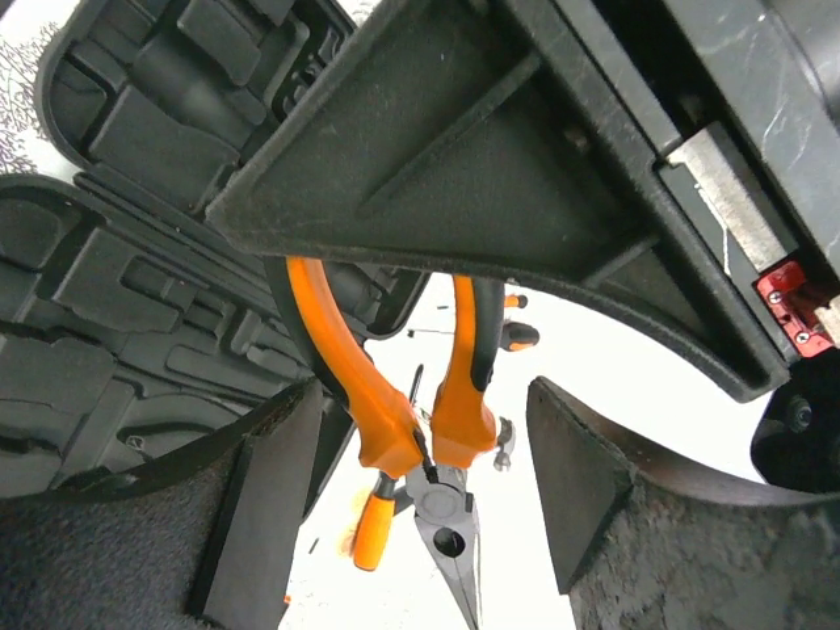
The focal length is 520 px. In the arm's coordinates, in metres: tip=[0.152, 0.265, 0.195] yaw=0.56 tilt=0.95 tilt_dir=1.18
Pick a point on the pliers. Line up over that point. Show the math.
Pliers: pixel (462, 423)
Spot straight below the gripper: (422, 385)
Gap right in the picture ≈ -0.004 m
Gap up in the picture ≈ -0.004 m
Picture right, in the arm's axes = (cos(yaw), sin(yaw)) = (cos(0.56), sin(0.56)) = (0.847, 0.531)
Picture up, in the arm's axes = (-sin(yaw), cos(yaw)) = (-0.531, 0.847)
Move = gap right × picture right + gap up × picture up = -0.004 × (0.847, 0.531) + (-0.004) × (-0.531, 0.847) = (-0.001, -0.006) m
New position = tip + move = (0.152, 0.265) + (-0.001, -0.006) = (0.151, 0.259) m
Distance to move = √((-0.001)² + (-0.006)²) = 0.006 m
Already lined up (within 0.02 m)? 0.006 < 0.02, so yes
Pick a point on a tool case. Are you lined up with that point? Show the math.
Tool case: pixel (145, 335)
Spot straight below the gripper: (422, 385)
Gap right in the picture ≈ -0.013 m
Gap up in the picture ≈ -0.032 m, ignoring height (the point only appears above the landing spot because of the viewpoint)
Picture right, in the arm's axes = (cos(yaw), sin(yaw)) = (cos(0.56), sin(0.56)) = (0.847, 0.531)
Picture up, in the arm's axes = (-sin(yaw), cos(yaw)) = (-0.531, 0.847)
Move = gap right × picture right + gap up × picture up = -0.013 × (0.847, 0.531) + (-0.032) × (-0.531, 0.847) = (0.006, -0.034) m
New position = tip + move = (0.152, 0.265) + (0.006, -0.034) = (0.158, 0.231) m
Distance to move = √(0.006² + (-0.034)²) = 0.035 m
Lined up (within 0.02 m)? 0.035 ≥ 0.02, so no
